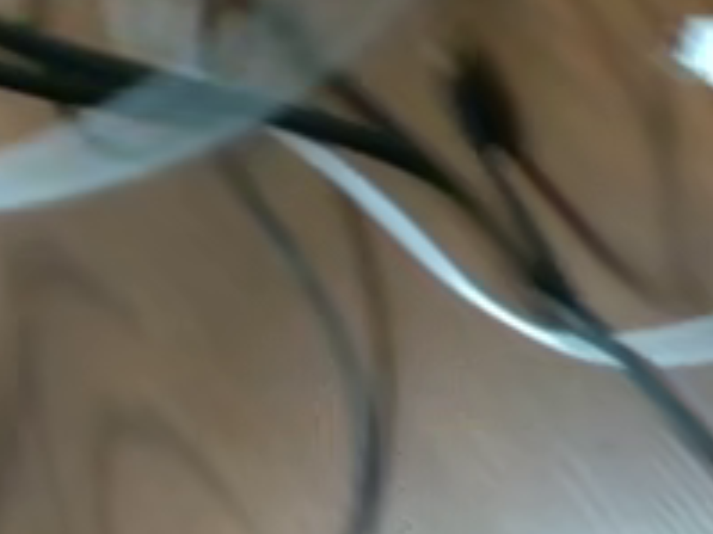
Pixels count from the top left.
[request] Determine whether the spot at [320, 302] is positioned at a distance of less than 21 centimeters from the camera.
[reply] nope
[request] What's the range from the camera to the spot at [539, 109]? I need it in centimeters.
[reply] 35.4 centimeters
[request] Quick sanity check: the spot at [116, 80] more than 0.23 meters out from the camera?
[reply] yep
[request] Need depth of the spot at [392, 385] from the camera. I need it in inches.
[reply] 14.6 inches
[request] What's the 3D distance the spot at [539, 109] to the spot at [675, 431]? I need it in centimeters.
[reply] 10.8 centimeters
